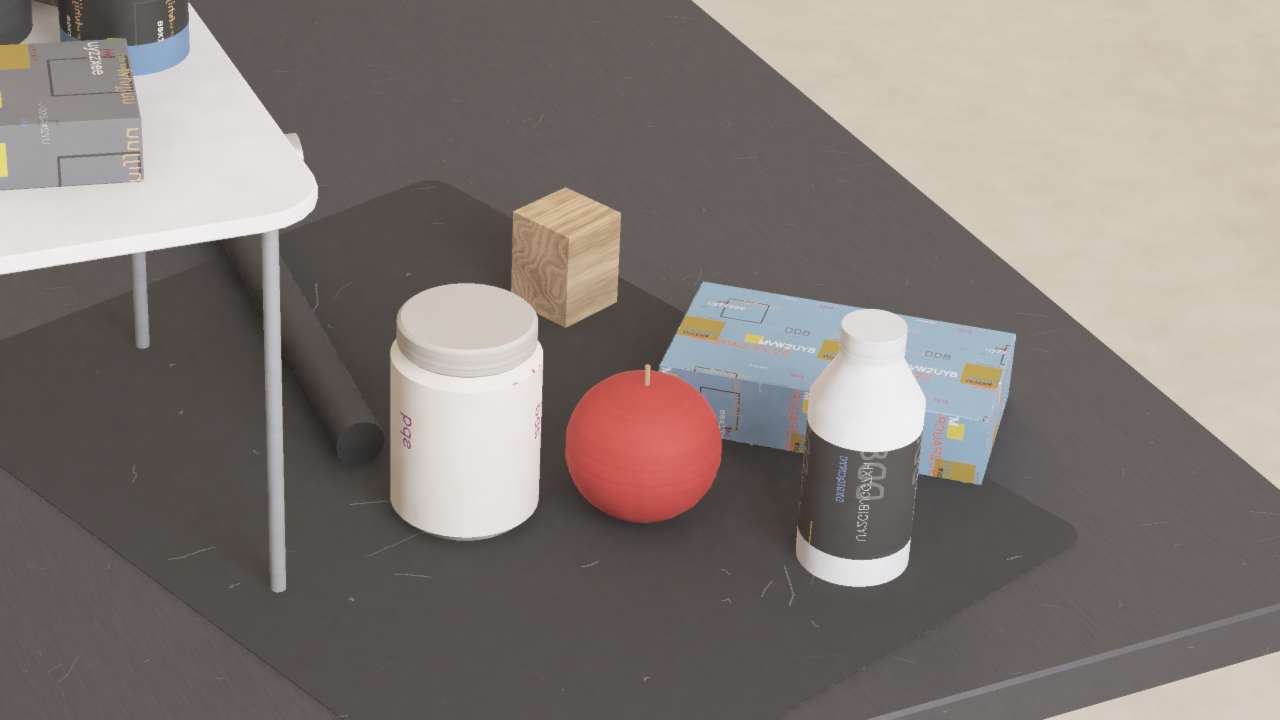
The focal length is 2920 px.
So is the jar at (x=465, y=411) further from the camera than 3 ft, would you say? yes
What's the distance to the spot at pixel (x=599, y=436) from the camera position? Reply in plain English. Roughly 4.5 ft.
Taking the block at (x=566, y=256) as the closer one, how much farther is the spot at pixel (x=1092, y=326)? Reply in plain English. About 4.6 ft further away.
